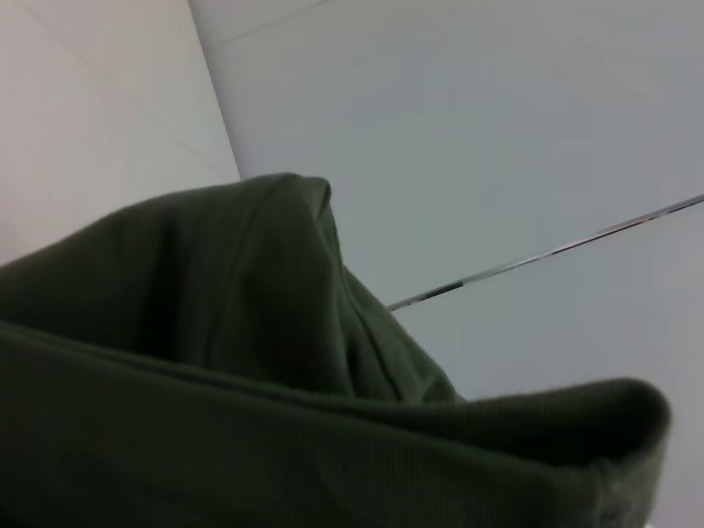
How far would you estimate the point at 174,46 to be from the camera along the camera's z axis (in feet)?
2.327

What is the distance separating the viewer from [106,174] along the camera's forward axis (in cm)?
44.1

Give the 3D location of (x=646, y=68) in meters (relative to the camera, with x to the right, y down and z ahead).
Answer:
(0.300, -0.200, 0.725)

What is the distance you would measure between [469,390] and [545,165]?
0.811 feet

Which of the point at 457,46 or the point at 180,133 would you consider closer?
the point at 180,133

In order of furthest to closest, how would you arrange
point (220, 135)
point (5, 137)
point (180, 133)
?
point (220, 135) → point (180, 133) → point (5, 137)

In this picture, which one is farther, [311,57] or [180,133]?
[311,57]

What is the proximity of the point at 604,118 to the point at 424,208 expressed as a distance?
20.3cm

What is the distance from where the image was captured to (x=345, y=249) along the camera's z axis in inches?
29.94

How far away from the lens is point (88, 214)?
0.398 meters

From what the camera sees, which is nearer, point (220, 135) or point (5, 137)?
point (5, 137)

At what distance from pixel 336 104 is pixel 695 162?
1.232 ft

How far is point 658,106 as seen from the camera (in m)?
0.716

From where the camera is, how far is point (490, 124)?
74.9 cm

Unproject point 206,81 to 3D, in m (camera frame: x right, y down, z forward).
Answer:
(-0.164, -0.206, 0.789)

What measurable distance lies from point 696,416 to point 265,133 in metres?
0.535

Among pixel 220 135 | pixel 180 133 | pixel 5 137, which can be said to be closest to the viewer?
pixel 5 137

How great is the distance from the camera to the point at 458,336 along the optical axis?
72.5 centimetres

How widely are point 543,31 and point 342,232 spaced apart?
302mm

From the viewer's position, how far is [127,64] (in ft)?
1.827

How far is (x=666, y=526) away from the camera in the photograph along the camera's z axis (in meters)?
0.665

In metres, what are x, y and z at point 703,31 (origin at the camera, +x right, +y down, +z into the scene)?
(0.355, -0.236, 0.718)

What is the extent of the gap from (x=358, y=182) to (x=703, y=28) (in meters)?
0.382
